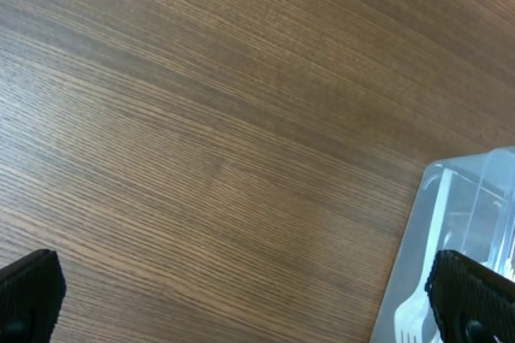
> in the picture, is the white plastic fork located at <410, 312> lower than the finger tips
yes
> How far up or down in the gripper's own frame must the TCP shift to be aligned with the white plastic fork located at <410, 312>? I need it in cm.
19.4 centimeters down
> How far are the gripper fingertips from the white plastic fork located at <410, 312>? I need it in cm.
roughly 27.4 centimeters
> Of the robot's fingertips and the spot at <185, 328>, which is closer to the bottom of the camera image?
the spot at <185, 328>
